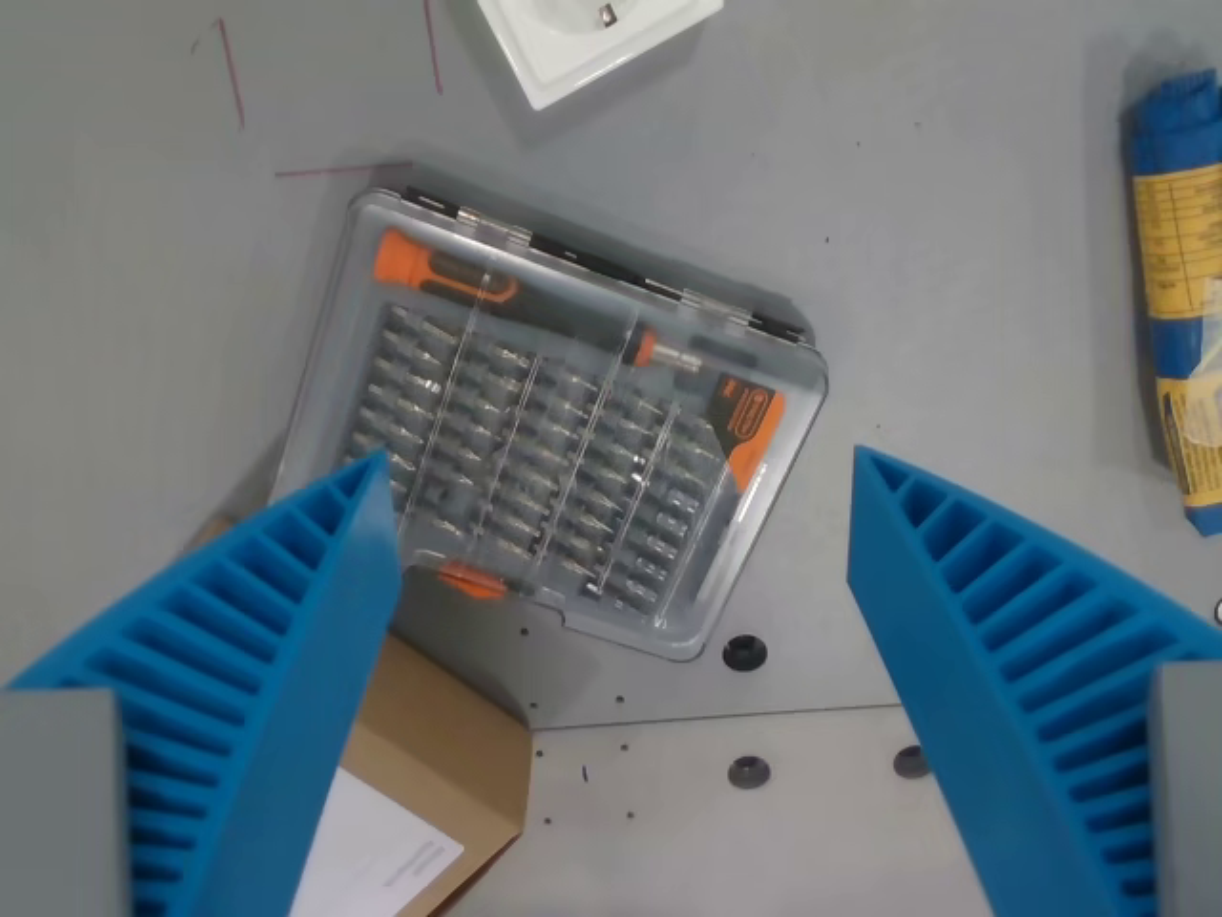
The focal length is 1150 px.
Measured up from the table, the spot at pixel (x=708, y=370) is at 2.1 cm.
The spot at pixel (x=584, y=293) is 1.8 cm above the table.
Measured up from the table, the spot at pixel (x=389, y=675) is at 3.0 cm.
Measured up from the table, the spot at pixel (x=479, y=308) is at 1.9 cm.
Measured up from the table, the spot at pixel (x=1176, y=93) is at 1.6 cm.
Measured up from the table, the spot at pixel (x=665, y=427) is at 2.2 cm.
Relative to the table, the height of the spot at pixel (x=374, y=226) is 1.5 cm.
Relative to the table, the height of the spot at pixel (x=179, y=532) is 0.0 cm.
